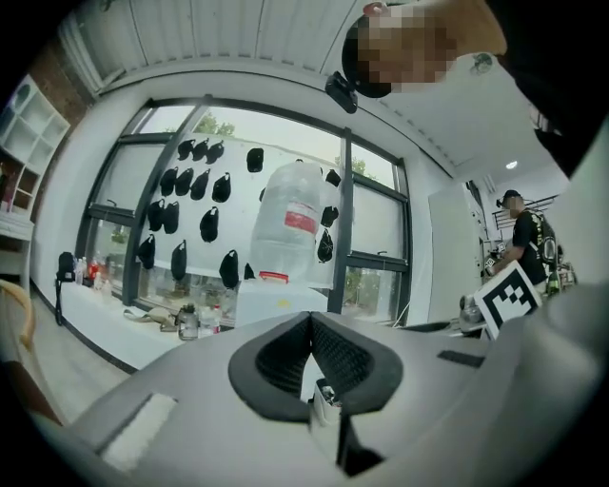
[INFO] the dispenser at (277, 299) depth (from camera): 0.405 m
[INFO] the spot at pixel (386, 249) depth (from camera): 1.365 m
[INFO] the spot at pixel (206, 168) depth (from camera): 0.976 m
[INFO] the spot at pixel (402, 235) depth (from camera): 1.474 m
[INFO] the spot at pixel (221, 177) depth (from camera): 1.006 m
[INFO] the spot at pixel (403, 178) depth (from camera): 1.580 m
